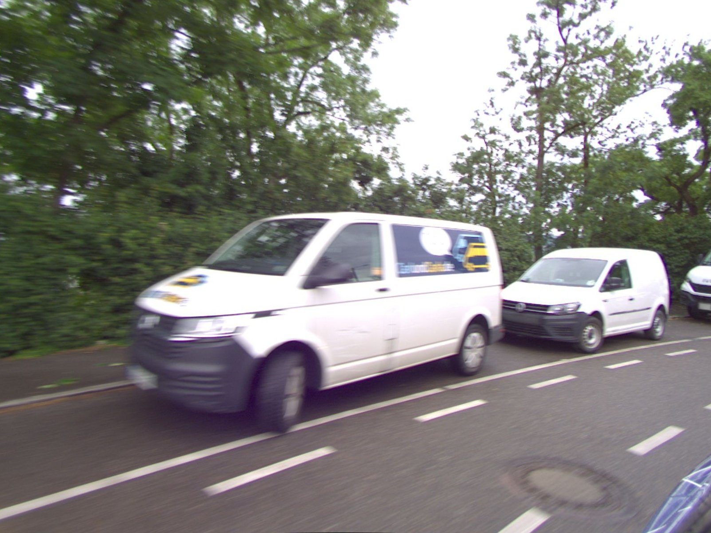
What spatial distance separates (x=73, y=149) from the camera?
7032mm

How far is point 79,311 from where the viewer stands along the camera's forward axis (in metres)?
6.37

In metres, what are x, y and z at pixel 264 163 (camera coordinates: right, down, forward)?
(-2.03, -2.21, 9.73)

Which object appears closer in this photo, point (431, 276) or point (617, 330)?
point (431, 276)

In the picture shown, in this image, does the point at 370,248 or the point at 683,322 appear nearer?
the point at 370,248

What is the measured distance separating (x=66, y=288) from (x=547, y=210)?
613 inches

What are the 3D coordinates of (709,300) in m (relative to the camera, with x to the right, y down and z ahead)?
(9.34, 0.87, 11.93)

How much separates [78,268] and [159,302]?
3.40 meters

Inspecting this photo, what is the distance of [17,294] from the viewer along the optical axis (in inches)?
223

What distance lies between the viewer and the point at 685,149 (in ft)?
60.9

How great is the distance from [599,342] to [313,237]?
5.93 metres

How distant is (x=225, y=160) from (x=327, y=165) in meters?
2.68

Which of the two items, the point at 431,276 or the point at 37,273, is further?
the point at 37,273

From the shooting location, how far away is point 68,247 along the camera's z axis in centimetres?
611

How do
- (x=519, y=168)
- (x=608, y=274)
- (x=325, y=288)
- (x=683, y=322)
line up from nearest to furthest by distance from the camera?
(x=325, y=288)
(x=608, y=274)
(x=683, y=322)
(x=519, y=168)

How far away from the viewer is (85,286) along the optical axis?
633 cm

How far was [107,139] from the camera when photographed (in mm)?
7150

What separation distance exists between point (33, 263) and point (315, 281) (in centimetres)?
442

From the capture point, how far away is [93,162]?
7.36m

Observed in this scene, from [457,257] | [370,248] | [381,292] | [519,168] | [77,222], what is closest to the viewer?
[381,292]

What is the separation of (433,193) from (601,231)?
9.31 metres

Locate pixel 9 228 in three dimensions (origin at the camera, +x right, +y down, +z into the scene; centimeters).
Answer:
(-455, -48, 566)

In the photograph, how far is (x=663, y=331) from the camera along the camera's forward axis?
9238 millimetres
